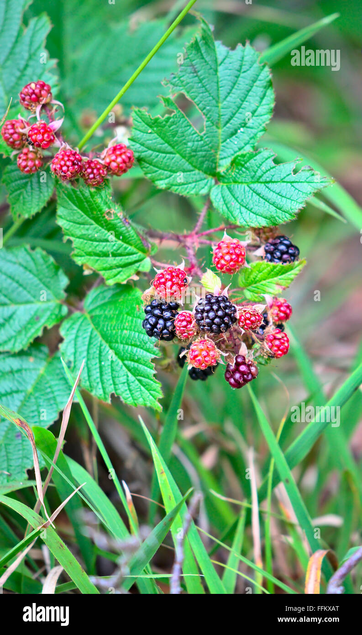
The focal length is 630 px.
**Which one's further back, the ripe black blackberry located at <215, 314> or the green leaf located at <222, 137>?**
the green leaf

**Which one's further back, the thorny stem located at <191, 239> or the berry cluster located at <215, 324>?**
the thorny stem

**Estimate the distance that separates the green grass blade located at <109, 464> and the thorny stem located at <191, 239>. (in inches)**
approximately 3.9 inches

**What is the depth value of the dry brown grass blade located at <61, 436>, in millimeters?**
approximately 244 millimeters

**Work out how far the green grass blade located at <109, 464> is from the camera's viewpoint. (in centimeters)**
approximately 24.7 centimeters

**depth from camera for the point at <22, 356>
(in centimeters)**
approximately 28.7 centimeters

